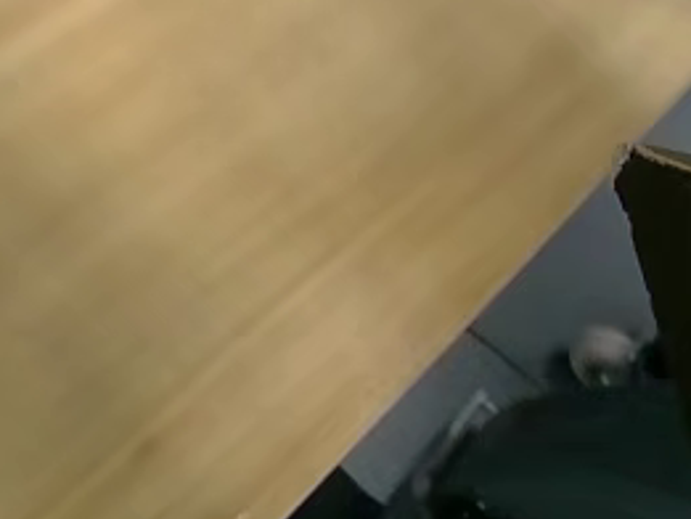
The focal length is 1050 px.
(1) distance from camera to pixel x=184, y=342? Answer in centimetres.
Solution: 18.8 centimetres.
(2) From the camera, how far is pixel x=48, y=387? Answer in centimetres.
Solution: Approximately 17.5 centimetres.
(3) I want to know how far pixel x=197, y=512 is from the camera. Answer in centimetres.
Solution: Estimated at 18.1 centimetres.
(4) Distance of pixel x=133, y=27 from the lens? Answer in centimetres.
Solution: About 20.1 centimetres.
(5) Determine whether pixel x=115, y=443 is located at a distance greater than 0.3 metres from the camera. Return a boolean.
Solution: false
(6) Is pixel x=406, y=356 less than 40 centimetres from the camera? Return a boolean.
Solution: true
